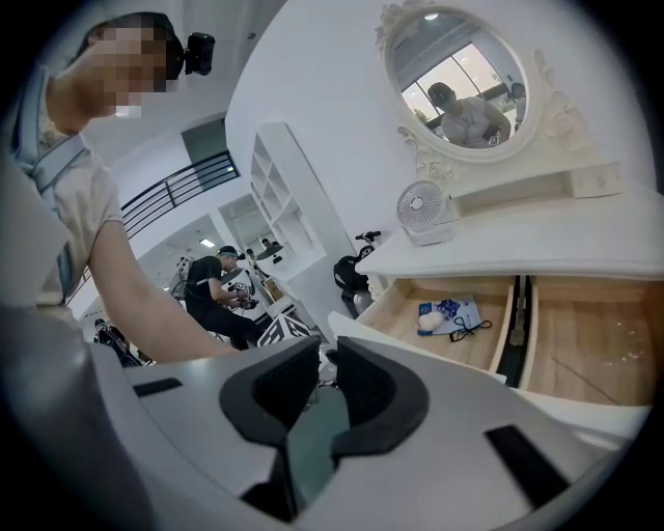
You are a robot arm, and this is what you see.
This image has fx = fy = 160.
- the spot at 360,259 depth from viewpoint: 86cm
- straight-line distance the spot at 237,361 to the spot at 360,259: 82cm
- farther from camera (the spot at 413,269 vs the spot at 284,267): the spot at 284,267
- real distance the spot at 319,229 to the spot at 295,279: 40cm
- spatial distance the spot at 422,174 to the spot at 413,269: 45cm
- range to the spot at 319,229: 115cm
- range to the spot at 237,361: 7cm
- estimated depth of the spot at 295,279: 107cm
